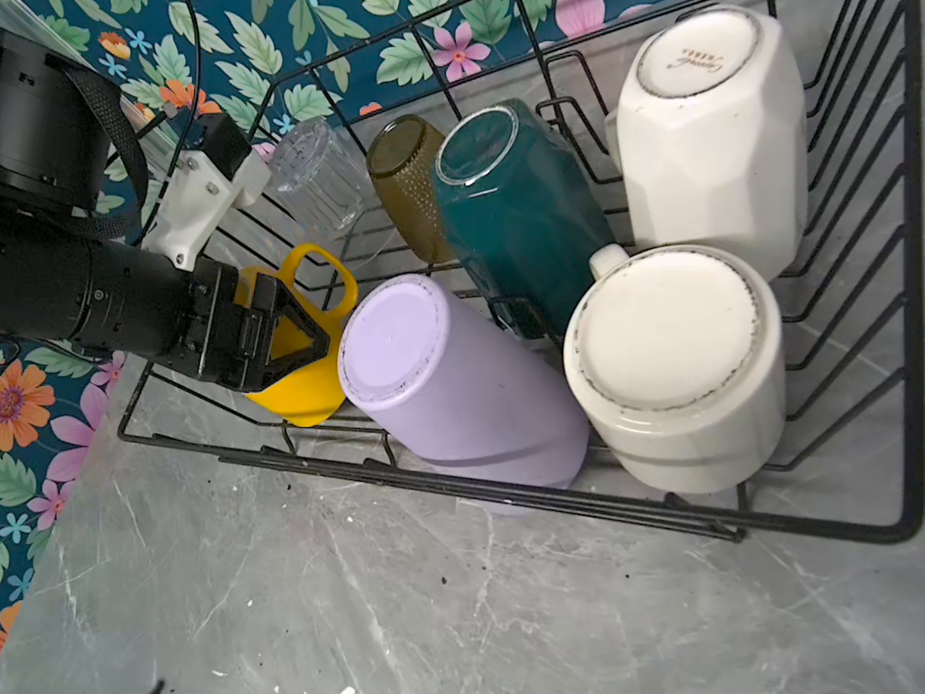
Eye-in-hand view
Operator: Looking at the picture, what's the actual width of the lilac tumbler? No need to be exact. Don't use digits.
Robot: Sixty-five millimetres
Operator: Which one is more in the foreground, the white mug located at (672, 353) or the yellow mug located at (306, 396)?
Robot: The white mug
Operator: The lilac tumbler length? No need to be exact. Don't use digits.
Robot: One hundred forty-three millimetres
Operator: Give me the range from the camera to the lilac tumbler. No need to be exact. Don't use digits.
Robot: Two hundred fifty-four millimetres
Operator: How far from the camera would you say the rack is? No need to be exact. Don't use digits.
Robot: Two hundred seventy-one millimetres
